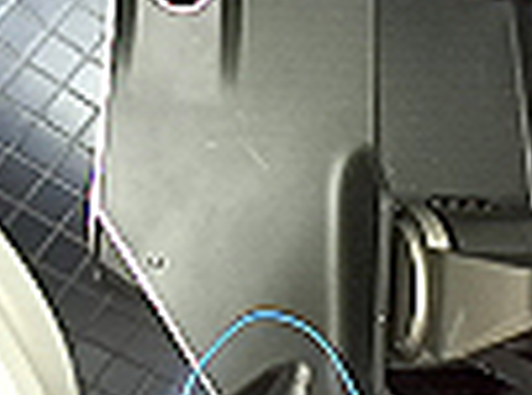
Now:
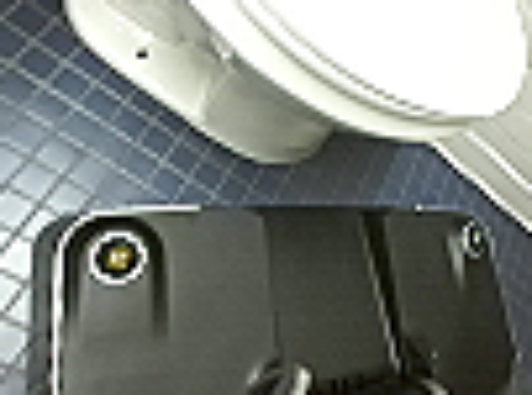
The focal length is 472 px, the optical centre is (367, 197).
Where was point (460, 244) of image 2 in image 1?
out of view
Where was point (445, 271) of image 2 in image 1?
out of view
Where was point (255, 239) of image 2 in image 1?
out of view
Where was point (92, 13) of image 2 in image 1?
out of view
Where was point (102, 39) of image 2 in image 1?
out of view
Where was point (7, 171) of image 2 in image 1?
out of view
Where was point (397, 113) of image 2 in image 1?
out of view
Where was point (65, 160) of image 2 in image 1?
out of view
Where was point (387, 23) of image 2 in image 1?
out of view
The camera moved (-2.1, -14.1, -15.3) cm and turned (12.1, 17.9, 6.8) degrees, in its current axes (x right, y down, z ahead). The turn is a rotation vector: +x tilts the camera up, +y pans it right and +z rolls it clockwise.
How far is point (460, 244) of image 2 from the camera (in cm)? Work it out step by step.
Match in image 1: out of view, so can't triangulate
Estimated depth ≈ 79.6 cm
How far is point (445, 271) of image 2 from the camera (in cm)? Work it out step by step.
Match in image 1: out of view, so can't triangulate
Estimated depth ≈ 76.0 cm
